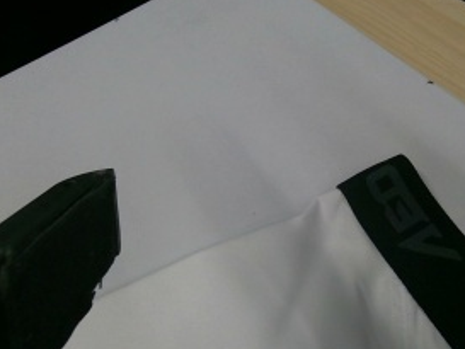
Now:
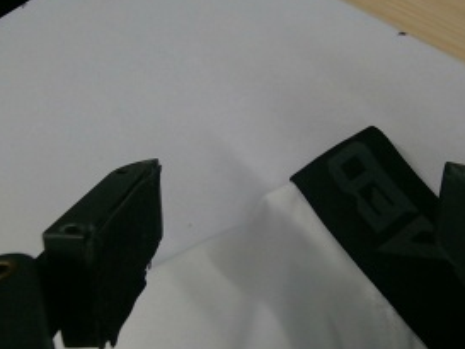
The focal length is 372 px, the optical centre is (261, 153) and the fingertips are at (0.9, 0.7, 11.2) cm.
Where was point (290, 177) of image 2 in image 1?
[337, 185]
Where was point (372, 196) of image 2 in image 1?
[396, 206]
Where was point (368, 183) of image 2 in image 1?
[395, 196]
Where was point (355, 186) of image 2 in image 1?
[384, 197]
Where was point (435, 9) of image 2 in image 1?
[459, 62]
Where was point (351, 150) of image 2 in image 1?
[385, 170]
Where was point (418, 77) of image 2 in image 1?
[439, 119]
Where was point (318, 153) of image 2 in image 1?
[359, 170]
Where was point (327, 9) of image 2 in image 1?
[371, 54]
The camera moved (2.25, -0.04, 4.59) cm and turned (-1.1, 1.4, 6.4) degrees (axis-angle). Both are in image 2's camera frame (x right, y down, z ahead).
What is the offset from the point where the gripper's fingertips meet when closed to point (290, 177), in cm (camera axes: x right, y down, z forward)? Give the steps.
In image 1: (337, 185)
Lens distortion: small
With the camera's turn undone = (337, 185) rotated by (1.1, -1.4, -6.4) degrees = (330, 170)
Disparity in x = 330 - 290 = 40 px
Pixels from centre = 330 - 261 = 69 px
Depth = (focal length * move right - pixels from centre * move ahead) / disparity = (372 * 2.25 - 69 * 4.59) / 40 = (837 - 316.71) / 40 = 520.29 / 40 = 13.0 cm
Right of the camera = (x - centre x) * depth / focal length = (290 - 261) * 13.0 / 372 = 1.0 cm
Down from the camera = (y - centre y) * depth / focal length = (177 - 153) * 13.0 / 372 = 0.8 cm
From the fingertips = (right, down, depth) - fingertips = (1.0, 0.8, 13.0) - (0.9, 0.7, 11.2) = (0.1, 0.1, 1.8) cm
Is that point where the fingertips would close? no
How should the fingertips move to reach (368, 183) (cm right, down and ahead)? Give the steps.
In image 1: (395, 196)
Lens distortion: small
With the camera's turn undone = (395, 196) rotated by (1.1, -1.4, -6.4) degrees = (388, 174)
Disparity in x = 388 - 368 = 20 px
Pixels from centre = 388 - 261 = 127 px
Depth = (focal length * move right - pixels from centre * move ahead) / disparity = (372 * 2.25 - 127 * 4.59) / 20 = (837 - 582.93) / 20 = 254.07 / 20 = 12.7 cm
Right of the camera = (x - centre x) * depth / focal length = (368 - 261) * 12.7 / 372 = 3.7 cm
Down from the camera = (y - centre y) * depth / focal length = (183 - 153) * 12.7 / 372 = 1.0 cm
From the fingertips = (right, down, depth) - fingertips = (3.7, 1.0, 12.7) - (0.9, 0.7, 11.2) = (2.8, 0.3, 1.5) cm
Is that point where the fingertips would close? maybe
